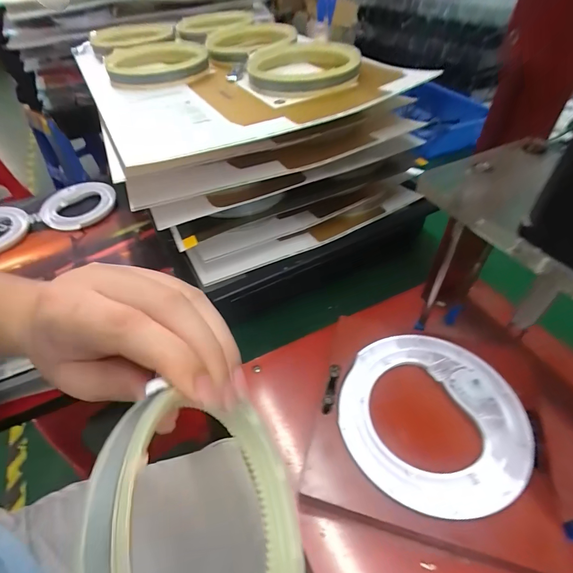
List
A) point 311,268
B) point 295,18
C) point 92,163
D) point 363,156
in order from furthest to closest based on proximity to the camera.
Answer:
point 92,163 > point 295,18 > point 311,268 > point 363,156

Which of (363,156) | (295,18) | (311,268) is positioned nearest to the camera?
(363,156)

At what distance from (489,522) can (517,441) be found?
0.060 meters

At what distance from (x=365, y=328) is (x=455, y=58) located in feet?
2.819

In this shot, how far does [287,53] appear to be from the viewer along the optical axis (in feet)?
1.330

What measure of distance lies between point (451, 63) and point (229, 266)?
2.798 ft

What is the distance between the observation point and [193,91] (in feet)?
1.225

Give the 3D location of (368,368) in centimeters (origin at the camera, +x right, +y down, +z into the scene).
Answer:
(6.9, 6.9, 28.8)

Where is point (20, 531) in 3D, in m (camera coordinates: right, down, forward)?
(-0.298, 0.275, 0.383)

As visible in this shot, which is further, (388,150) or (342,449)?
(388,150)

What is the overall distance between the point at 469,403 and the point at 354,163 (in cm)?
25.1

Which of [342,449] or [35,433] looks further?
[35,433]

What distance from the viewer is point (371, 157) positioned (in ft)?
1.200

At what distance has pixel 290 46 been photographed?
1.374ft

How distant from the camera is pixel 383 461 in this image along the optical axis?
0.238 meters

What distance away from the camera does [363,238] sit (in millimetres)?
418

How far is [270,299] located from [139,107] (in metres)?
0.266

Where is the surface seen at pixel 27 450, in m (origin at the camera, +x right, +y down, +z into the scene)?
(-0.793, 0.503, 1.043)

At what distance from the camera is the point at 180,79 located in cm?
39.2

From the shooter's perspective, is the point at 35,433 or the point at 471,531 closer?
the point at 471,531

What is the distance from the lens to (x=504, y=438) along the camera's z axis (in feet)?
0.799

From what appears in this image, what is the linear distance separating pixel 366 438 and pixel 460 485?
0.064 m

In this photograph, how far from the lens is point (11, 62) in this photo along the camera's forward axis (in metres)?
1.341
